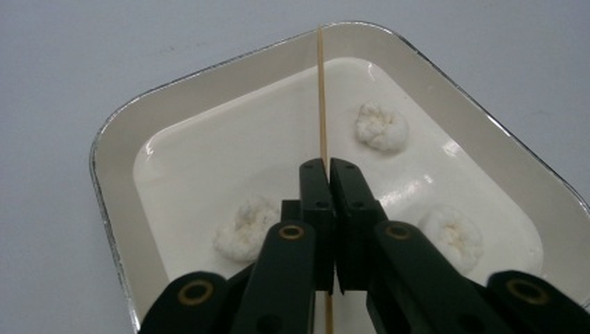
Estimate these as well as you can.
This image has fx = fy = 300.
[INFO] the surface at x=105, y=109 / the surface at x=489, y=145 distance: 18.1 cm
[INFO] distance from the surface at x=285, y=102 to the surface at x=219, y=192: 5.6 cm
[INFO] the surface at x=105, y=109 z distance from camera: 15.1 cm
[INFO] the surface at x=187, y=248 z-depth: 11.5 cm
[INFO] the surface at x=219, y=192 depth estimate: 12.7 cm
[INFO] the surface at x=84, y=245 depth from viewpoint: 11.8 cm
